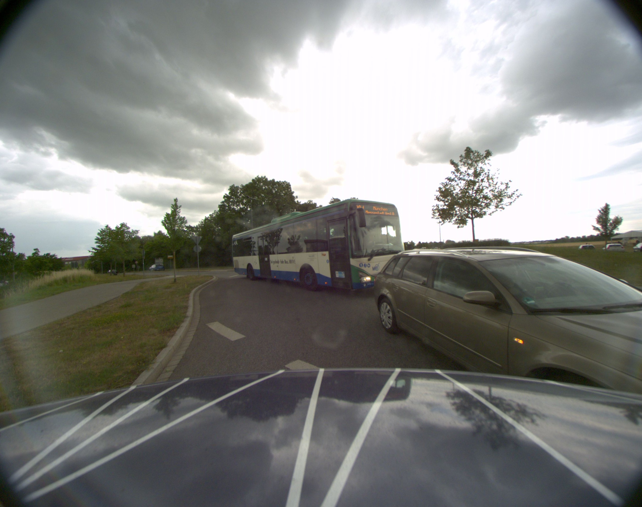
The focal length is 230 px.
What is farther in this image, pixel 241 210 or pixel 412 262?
pixel 241 210

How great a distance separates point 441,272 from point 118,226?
3330cm

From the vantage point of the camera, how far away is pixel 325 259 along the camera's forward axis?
735cm

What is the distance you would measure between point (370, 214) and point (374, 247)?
5.77 feet

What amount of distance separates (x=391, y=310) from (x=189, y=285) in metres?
12.7

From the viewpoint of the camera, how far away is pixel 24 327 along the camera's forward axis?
5.88 metres

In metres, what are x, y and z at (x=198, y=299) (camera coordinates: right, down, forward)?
(-4.93, 1.75, 9.00)

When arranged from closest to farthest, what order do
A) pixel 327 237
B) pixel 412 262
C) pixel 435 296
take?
pixel 435 296 < pixel 412 262 < pixel 327 237

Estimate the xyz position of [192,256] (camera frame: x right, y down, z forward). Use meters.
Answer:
(-29.13, 0.03, 50.45)

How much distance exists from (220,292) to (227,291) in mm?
317

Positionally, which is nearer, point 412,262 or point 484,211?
point 412,262

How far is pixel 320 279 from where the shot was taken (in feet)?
25.4

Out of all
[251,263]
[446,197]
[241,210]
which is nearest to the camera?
[251,263]

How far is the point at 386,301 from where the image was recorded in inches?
149

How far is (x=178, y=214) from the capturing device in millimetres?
14272

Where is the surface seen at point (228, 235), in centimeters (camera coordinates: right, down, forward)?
(-1601, -347, 3844)

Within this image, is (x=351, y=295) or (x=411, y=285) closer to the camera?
(x=411, y=285)

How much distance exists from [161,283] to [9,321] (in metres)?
9.02

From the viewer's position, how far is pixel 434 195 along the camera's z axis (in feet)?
64.0

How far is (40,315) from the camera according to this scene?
23.7 feet

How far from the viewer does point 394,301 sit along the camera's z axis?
3541 millimetres

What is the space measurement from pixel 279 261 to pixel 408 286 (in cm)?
703

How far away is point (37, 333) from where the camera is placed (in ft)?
16.9
